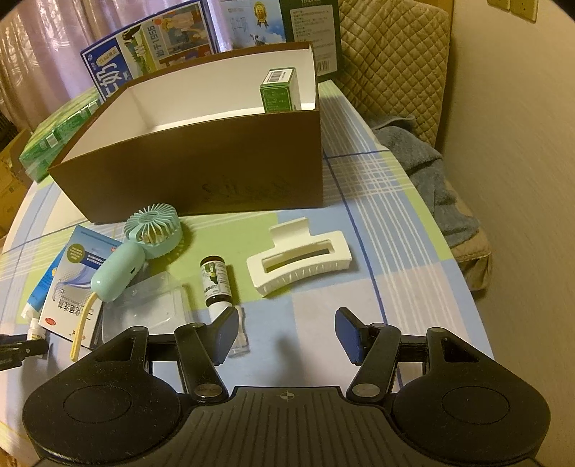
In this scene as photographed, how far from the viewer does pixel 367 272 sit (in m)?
0.24

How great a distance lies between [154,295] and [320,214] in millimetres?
192

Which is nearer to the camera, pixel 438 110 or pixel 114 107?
pixel 114 107

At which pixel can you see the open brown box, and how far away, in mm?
[201,168], 242 mm

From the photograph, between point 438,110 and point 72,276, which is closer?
point 72,276

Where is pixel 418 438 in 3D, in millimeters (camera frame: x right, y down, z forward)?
(26, 38, 39)

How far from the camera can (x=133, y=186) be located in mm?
261

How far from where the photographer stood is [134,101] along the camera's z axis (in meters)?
0.39

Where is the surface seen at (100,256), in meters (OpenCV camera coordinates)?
(-0.193, 0.008, 0.230)

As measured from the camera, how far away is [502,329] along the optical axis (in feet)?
2.09

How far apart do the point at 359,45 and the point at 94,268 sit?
0.70 metres

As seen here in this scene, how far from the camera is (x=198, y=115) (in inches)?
17.05

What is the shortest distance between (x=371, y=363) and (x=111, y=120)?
1.601ft

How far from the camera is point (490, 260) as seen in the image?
1.943ft

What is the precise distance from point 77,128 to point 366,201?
2.084ft

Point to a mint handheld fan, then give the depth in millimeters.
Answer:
(143, 244), 242 millimeters

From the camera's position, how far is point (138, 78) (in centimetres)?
35.4

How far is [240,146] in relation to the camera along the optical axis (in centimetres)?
21.8

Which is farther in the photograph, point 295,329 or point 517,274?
point 517,274
